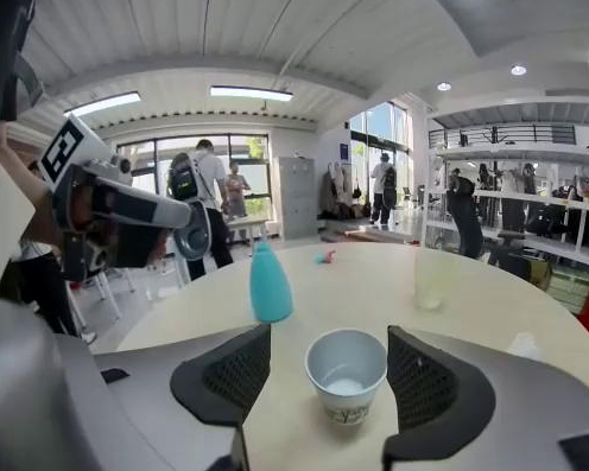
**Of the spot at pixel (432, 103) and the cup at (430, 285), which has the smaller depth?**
the cup at (430, 285)

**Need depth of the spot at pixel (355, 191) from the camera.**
5.08 m

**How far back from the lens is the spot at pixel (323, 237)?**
3.92 m

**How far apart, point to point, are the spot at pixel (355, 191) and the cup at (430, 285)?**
5.24 m

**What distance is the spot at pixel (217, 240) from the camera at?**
1.55 m

